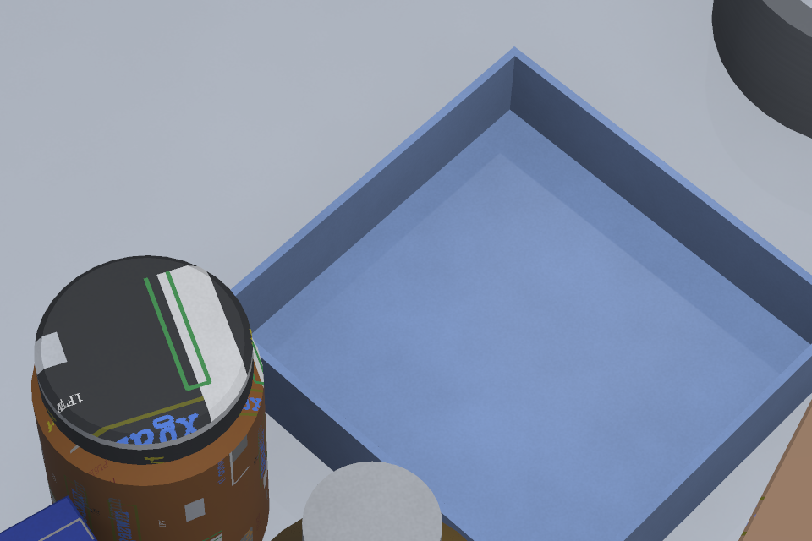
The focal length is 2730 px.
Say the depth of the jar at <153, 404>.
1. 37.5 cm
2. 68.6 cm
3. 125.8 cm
2. 68.6 cm
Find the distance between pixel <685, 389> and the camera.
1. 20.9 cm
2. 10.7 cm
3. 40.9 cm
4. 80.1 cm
4. 80.1 cm
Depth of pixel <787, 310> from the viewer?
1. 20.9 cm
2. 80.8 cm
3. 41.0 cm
2. 80.8 cm
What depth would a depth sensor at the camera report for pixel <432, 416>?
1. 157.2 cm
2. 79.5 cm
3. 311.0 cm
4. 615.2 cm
2. 79.5 cm
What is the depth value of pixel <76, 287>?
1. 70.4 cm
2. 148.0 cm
1. 70.4 cm
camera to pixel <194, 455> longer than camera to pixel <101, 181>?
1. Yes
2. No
2. No
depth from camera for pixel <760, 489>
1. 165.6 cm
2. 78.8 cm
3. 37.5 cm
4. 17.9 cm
2. 78.8 cm
